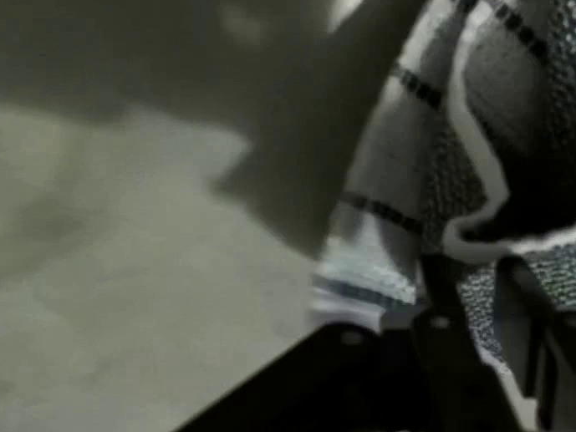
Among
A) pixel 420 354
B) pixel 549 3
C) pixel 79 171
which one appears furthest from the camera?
pixel 79 171

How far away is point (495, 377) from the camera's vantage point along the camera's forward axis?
9.7 cm

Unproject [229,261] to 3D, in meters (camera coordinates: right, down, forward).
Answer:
(-0.021, 0.016, 0.226)

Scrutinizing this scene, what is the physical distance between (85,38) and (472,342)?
127 millimetres

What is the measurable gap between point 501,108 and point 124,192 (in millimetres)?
120

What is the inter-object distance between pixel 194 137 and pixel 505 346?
111 millimetres

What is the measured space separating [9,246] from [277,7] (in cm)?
11.2

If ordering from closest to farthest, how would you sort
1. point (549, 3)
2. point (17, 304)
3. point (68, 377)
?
point (549, 3), point (17, 304), point (68, 377)

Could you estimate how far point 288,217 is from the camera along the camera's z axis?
221 mm

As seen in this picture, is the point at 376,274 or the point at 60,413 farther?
the point at 60,413

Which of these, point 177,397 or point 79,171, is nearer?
point 79,171

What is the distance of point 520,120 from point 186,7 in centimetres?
10.2

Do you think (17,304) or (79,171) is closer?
(79,171)

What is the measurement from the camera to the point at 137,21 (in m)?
0.172

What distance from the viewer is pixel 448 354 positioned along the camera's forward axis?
0.110 meters

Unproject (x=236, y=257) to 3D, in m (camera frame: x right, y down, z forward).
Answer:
(-0.018, 0.015, 0.227)

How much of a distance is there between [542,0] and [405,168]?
6.1cm

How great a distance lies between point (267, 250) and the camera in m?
0.227

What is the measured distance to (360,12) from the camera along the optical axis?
18.1 centimetres

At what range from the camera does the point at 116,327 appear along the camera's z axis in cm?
23.4

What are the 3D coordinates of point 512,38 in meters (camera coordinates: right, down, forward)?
(0.064, -0.051, 0.169)

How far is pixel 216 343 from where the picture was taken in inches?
9.81

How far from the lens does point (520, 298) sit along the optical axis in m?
0.144
